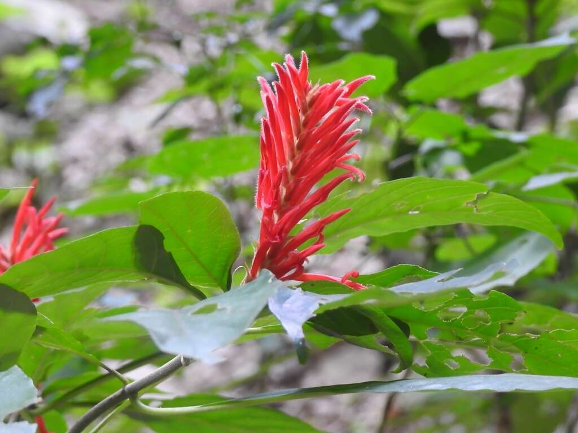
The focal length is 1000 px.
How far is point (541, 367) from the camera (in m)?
0.52
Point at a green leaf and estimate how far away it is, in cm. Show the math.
Location: (429, 210)
Edges: (321, 212), (538, 210)
Apparent size = √((538 - 321)² + (212 - 210)²) = 217 px
True size ≈ 11.5 cm
Distance = focal length · true size / apparent size = 1000 · 11.5 / 217 = 53.0 cm
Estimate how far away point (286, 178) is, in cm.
49.7
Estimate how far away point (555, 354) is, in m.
0.52
